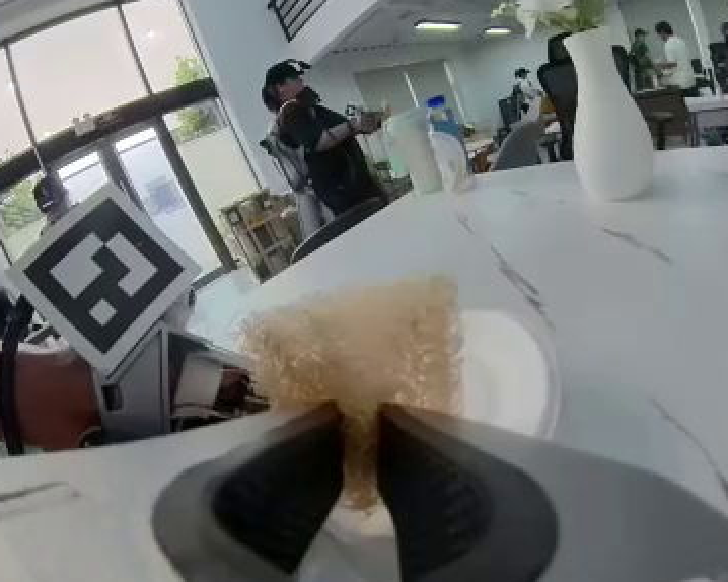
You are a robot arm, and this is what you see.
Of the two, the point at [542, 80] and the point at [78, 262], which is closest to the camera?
The point at [78, 262] is nearer the lens.
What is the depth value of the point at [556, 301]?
Roughly 22.4 centimetres.
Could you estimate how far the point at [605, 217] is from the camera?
Somewhere near 28.9 centimetres.
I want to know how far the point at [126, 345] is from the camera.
About 11.3 centimetres.
